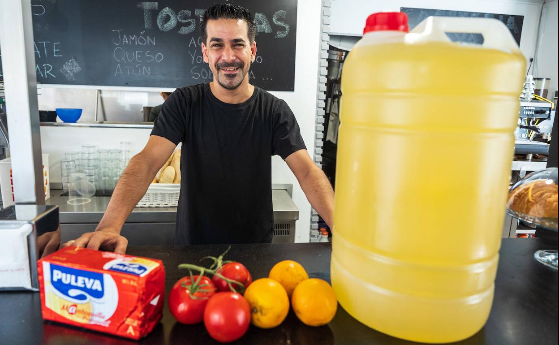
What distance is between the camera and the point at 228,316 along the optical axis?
601 millimetres

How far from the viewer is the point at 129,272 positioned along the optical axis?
23.7 inches

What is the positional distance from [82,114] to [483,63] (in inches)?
109

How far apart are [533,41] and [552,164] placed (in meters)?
3.72

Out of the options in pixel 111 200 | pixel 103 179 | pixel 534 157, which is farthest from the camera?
pixel 534 157

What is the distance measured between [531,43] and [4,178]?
4.89 m

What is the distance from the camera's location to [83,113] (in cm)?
274

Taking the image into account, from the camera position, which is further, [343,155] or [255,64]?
[255,64]

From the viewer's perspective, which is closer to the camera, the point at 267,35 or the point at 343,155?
the point at 343,155

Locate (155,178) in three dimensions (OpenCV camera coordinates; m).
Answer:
(-0.83, 0.04, 2.55)

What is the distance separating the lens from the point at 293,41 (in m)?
2.72

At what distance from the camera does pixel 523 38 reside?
4.10 meters

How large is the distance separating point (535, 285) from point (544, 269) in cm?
10

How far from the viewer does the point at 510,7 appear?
156 inches

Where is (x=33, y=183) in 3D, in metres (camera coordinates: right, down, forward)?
(-0.55, 0.02, 0.85)

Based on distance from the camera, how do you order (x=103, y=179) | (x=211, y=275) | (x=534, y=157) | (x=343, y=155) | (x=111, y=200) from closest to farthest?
(x=343, y=155) → (x=211, y=275) → (x=111, y=200) → (x=103, y=179) → (x=534, y=157)

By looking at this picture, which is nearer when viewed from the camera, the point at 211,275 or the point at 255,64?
the point at 211,275

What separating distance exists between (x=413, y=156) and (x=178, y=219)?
1.50 meters

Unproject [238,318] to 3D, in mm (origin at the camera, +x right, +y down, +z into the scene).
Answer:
(-66, 232, 606)

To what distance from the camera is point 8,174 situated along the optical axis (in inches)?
84.2

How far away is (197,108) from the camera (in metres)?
1.76

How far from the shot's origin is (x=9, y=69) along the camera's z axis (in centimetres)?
77

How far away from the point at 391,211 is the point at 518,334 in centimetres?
35
